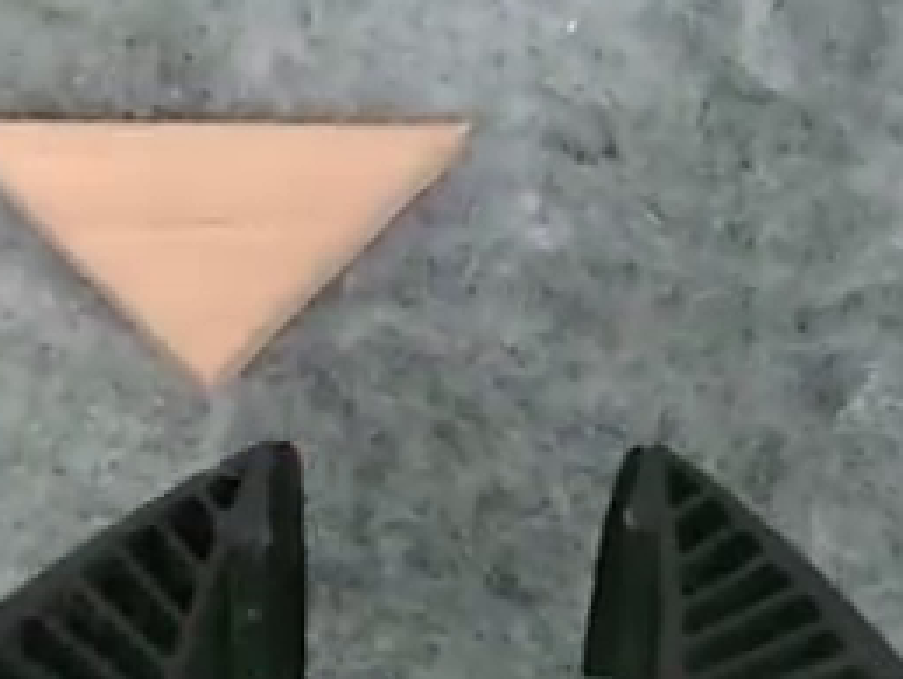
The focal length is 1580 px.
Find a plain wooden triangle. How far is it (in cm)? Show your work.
Pixel: (208, 211)
Edge pixels: (208, 120), (208, 383)
Size in the image = 383 - 120 = 263 px
Physical size: about 2.5 cm
Distance = focal length * physical size / size in the image = 1580 * 2.5 / 263 = 15.0 cm
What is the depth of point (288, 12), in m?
0.159
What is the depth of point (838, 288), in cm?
16.2
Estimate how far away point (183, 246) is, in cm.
14.5
